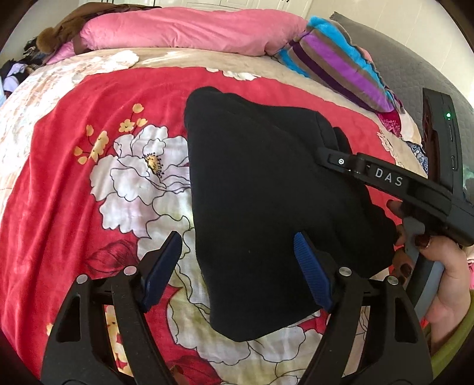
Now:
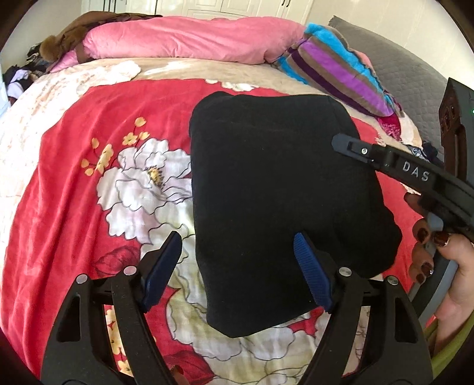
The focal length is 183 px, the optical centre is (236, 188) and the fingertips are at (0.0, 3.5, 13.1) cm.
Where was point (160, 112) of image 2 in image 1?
[159, 99]
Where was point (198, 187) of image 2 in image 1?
[195, 182]
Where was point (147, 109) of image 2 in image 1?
[145, 95]
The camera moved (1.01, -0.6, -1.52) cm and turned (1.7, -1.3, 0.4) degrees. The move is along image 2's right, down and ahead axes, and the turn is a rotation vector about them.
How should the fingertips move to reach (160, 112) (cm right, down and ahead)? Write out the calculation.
Same point in image 1: (159, 99)
Lens distortion: too large to triangulate
Depth by eye ≈ 26.4 cm
Right of the camera ≈ -12.6 cm
Down from the camera ≈ -12.5 cm
From the fingertips = (right, down, depth) - fingertips = (-12.6, -12.5, 26.4) - (0.0, 3.5, 13.1) = (-12.6, -16.0, 13.3) cm
Would the fingertips close on that exact spot? no
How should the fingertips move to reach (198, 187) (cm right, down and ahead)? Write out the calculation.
Same point in image 1: (195, 182)
Lens distortion: small
With the camera's turn undone = (195, 182) rotated by (-1.7, 1.3, -0.4) degrees = (199, 188)
Parallax in x = 199 - 198 = 1 px, too small to triangulate
Depth by eye ≈ 15.1 cm
Right of the camera ≈ -3.3 cm
Down from the camera ≈ -0.1 cm
From the fingertips = (right, down, depth) - fingertips = (-3.3, -0.1, 15.1) - (0.0, 3.5, 13.1) = (-3.3, -3.6, 2.0) cm
Would the fingertips close on that exact spot? no
